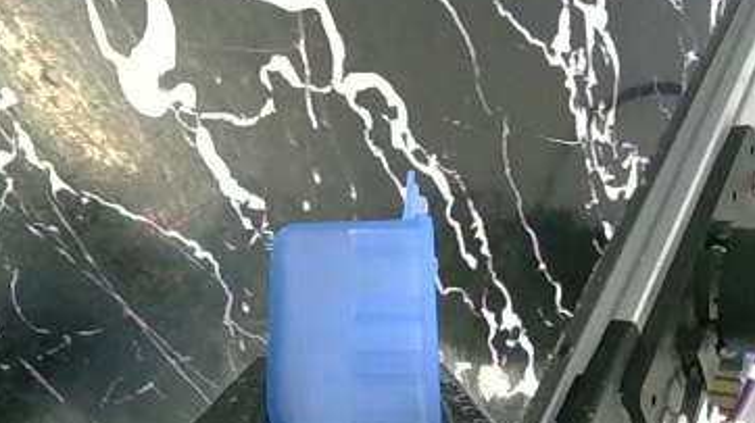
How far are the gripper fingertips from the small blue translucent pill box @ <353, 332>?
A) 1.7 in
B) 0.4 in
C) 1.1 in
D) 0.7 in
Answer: A
